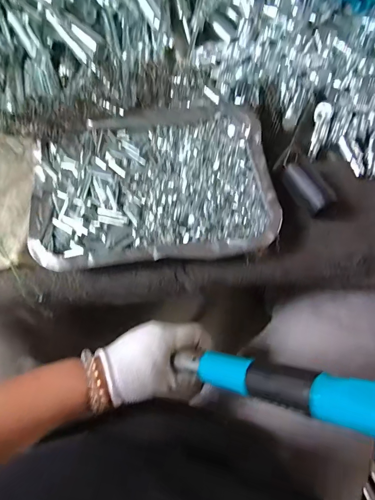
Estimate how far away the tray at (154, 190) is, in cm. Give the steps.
Endpoints: (29, 217), (277, 196)
Physical span ~ 27.0 cm
Span in pixels = sqrt((277 - 29)**2 + (217 - 196)**2) = 249 px
Focal length ~ 340 px
Distance from the camera = focal length * physical span / span in pixels = 340 * 27.0 / 249 = 36.9 cm
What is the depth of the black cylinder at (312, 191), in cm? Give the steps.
Endpoints: (286, 164), (325, 207)
Physical span ~ 6.5 cm
Span in pixels = sqrt((325 - 286)**2 + (207 - 164)**2) = 58 px
Distance from the camera = focal length * physical span / span in pixels = 340 * 6.5 / 58 = 38.1 cm
